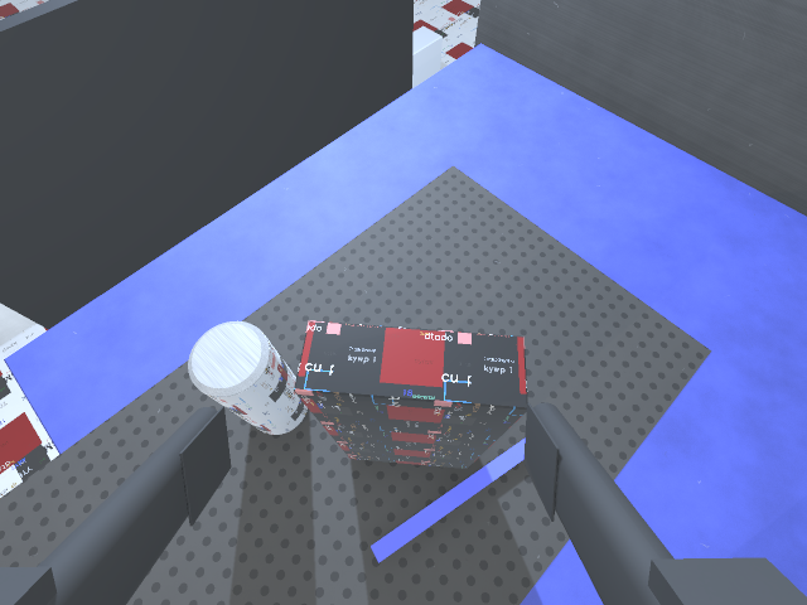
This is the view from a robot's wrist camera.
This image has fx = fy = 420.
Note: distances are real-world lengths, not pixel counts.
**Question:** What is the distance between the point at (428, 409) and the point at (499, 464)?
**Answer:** About 19.9 cm.

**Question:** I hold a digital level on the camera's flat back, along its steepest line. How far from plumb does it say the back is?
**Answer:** About 62 deg.

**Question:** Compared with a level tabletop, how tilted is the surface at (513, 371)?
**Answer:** About 0 deg.

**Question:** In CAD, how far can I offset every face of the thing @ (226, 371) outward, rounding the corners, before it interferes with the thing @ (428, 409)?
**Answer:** About 4.5 cm.

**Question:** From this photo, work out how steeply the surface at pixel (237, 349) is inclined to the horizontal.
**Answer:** About 0 deg.

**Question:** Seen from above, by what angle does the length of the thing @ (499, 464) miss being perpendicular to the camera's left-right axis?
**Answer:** About 59 deg.

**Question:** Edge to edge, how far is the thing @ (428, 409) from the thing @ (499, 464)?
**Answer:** About 0.7 cm.

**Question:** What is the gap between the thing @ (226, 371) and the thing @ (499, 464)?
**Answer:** About 11.7 cm.

